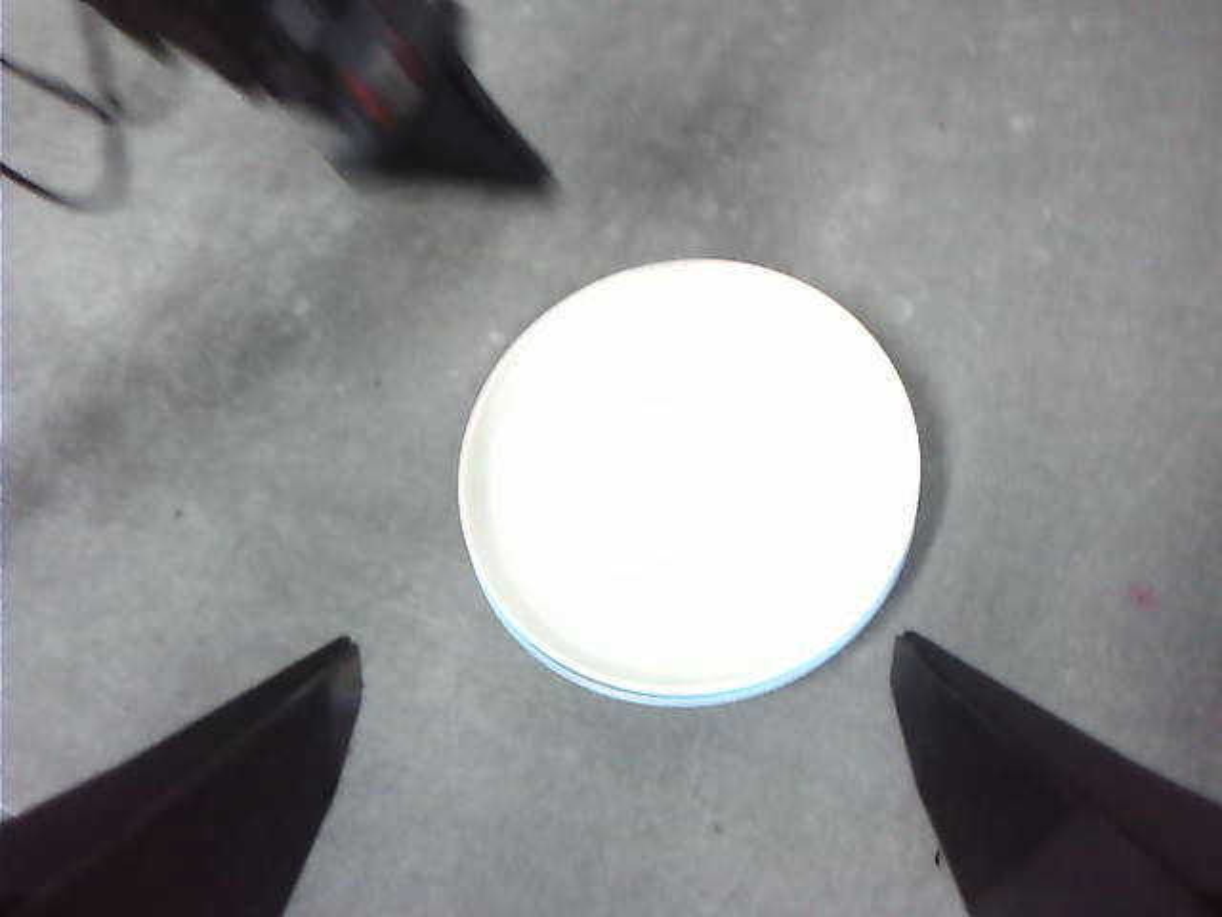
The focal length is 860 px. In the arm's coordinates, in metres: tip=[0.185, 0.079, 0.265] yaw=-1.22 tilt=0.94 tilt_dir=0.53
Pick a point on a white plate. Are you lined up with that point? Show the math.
White plate: pixel (688, 476)
Where the gripper would land if lowered vertically: (773, 864)
Gap right in the picture ≈ -0.025 m
Gap up in the picture ≈ 0.166 m
Picture right, in the arm's axes = (cos(yaw), sin(yaw)) = (cos(-1.22), sin(-1.22)) = (0.344, -0.939)
Picture up, in the arm's axes = (-sin(yaw), cos(yaw)) = (0.939, 0.344)
Move = gap right · picture right + gap up · picture up = -0.025 · (0.344, -0.939) + 0.166 · (0.939, 0.344) = (0.147, 0.081) m
Target = tip + move = (0.185, 0.079) + (0.147, 0.081) = (0.332, 0.160) m
Distance to move = √(0.147² + 0.081²) = 0.168 m
Lined up (within 0.02 m)? 0.168 ≥ 0.02, so no
